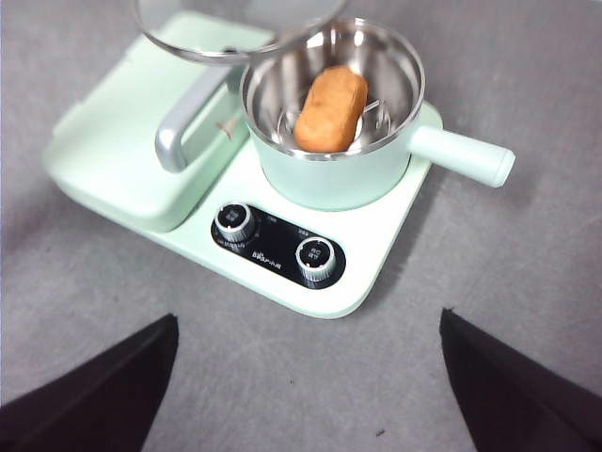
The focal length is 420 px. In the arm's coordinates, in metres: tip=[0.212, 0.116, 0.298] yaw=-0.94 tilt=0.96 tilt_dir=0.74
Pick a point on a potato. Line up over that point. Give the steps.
Potato: pixel (332, 108)
Going straight down, the gripper lands at: (357, 443)
Gap right in the image ≈ -0.001 m
Gap up in the image ≈ 0.233 m
Image right, in the arm's axes = (cos(yaw), sin(yaw)) = (cos(-0.94), sin(-0.94)) = (0.590, -0.808)
Image up, in the arm's axes = (-sin(yaw), cos(yaw)) = (0.808, 0.590)
Move = gap right * image right + gap up * image up = -0.001 * (0.590, -0.808) + 0.233 * (0.808, 0.590) = (0.188, 0.138) m
New position = tip + move = (0.212, 0.116) + (0.188, 0.138) = (0.400, 0.254) m
Length of the move = sqrt(0.188^2 + 0.138^2) = 0.233 m
Lined up before the move (within 0.02 m)? 0.233 >= 0.02, so no
